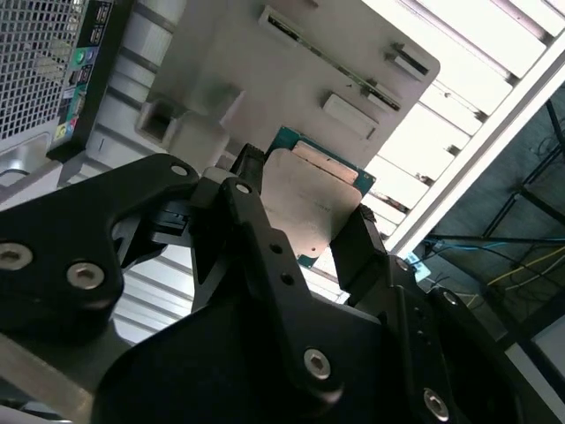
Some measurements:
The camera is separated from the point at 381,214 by 39.1 cm.
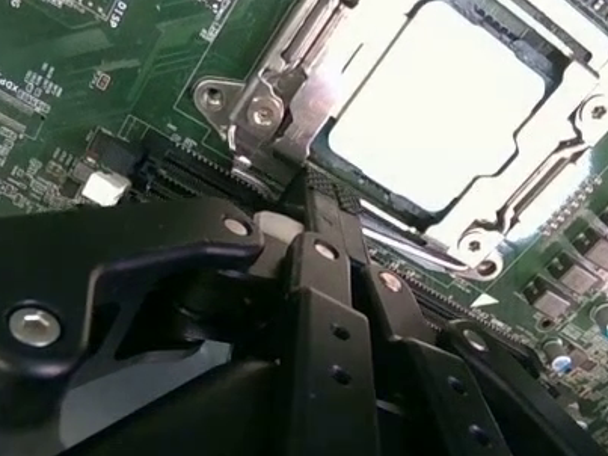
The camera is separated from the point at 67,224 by 9.0 cm.
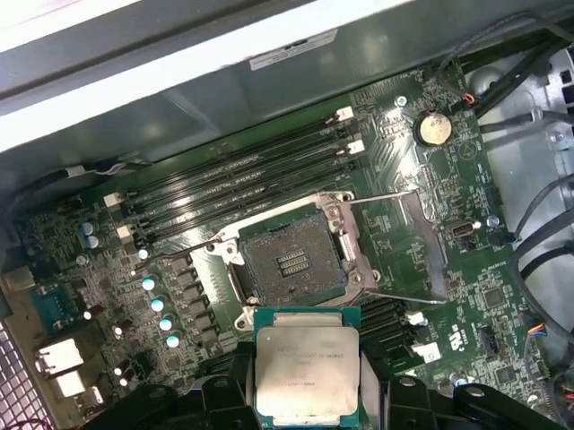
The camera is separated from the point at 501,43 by 23.6 cm.
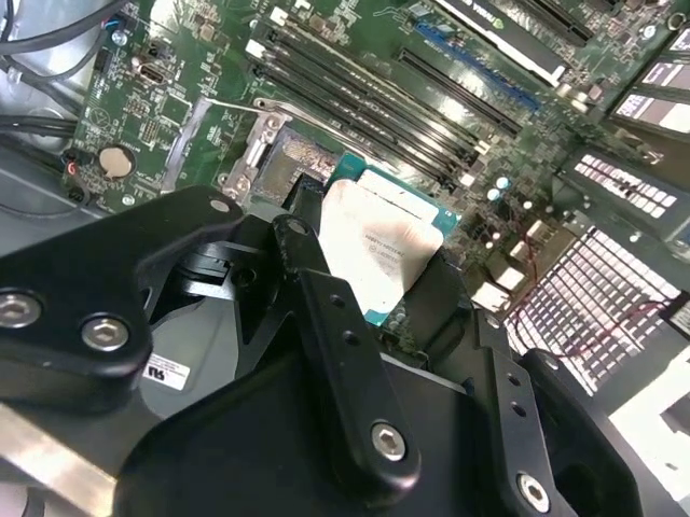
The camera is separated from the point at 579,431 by 9.9 cm.
